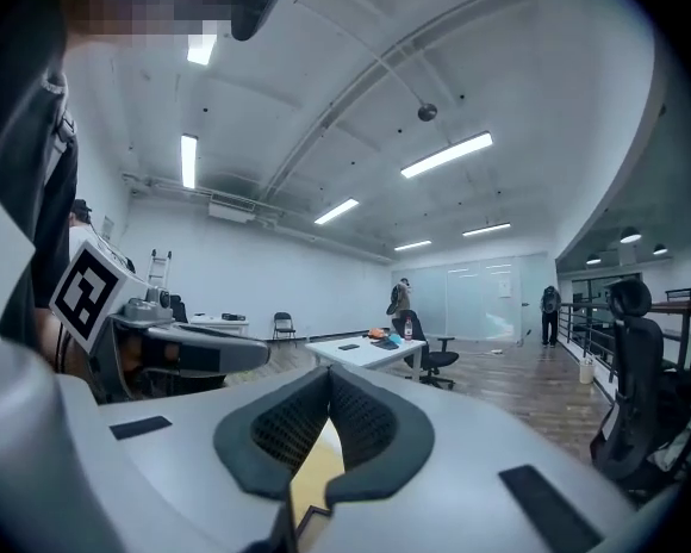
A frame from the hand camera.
Depth-wise, of the spot at pixel (216, 156) and the spot at pixel (456, 316), the nearer is the spot at pixel (216, 156).
Depth-wise, of the spot at pixel (221, 368) and the spot at pixel (250, 213), the nearer is the spot at pixel (221, 368).
Depth-wise, of the spot at pixel (275, 304) and the spot at pixel (431, 212), the nearer is the spot at pixel (275, 304).
The range from the camera to the spot at pixel (458, 176) is 3.31m.
Measured in 3D, the distance from the spot at pixel (221, 368) to the spot at pixel (250, 213) is 4.08m.
